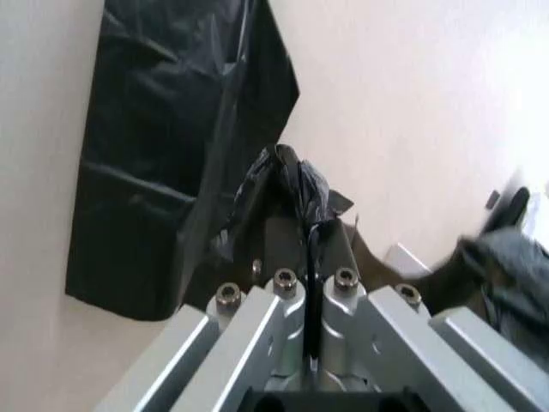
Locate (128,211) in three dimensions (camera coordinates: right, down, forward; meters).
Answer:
(-0.177, 0.005, 0.336)

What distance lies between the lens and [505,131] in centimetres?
110.3

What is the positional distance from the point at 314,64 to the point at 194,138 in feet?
0.852

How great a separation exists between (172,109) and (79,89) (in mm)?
103

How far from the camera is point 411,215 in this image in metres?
1.036

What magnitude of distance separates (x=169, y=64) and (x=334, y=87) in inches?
13.41

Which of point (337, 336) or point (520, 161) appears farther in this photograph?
point (520, 161)

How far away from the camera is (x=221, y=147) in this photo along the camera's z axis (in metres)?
0.389

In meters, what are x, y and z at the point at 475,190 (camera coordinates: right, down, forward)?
(0.881, -0.049, 1.206)

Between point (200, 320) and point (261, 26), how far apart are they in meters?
0.369

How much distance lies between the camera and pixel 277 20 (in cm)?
42.1

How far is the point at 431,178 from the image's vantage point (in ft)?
3.317

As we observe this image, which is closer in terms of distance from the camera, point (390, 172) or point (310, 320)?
point (310, 320)

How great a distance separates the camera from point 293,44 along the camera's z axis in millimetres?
456

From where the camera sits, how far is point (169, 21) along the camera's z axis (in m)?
0.307

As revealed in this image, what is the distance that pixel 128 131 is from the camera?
0.314m

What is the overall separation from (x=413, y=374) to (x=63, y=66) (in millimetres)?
376

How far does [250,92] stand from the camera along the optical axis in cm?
40.1

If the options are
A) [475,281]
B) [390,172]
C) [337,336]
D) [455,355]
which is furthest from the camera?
[390,172]

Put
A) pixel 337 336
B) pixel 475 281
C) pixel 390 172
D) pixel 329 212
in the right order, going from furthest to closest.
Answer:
pixel 390 172, pixel 475 281, pixel 329 212, pixel 337 336

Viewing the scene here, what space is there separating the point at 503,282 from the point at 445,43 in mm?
680

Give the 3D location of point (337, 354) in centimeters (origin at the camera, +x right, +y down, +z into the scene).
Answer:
(2.1, 3.6, 9.0)

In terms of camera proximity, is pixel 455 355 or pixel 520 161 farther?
pixel 520 161
